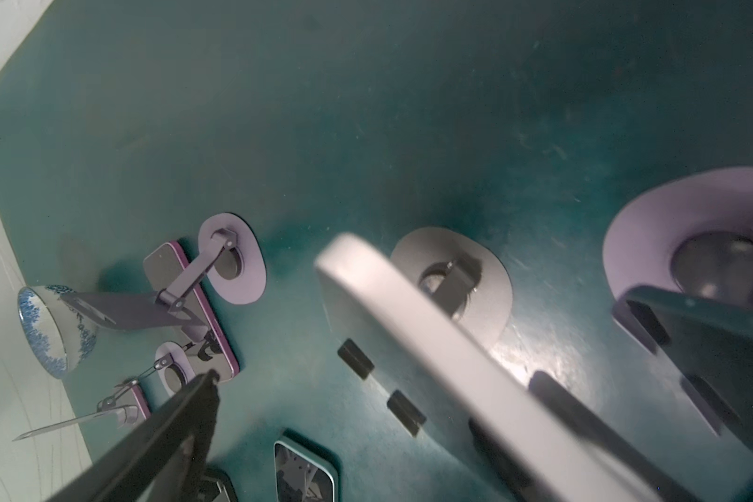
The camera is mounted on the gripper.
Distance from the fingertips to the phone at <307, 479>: 29.1 centimetres.
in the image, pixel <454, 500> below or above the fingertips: Below.
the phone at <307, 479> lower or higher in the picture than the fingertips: Lower.
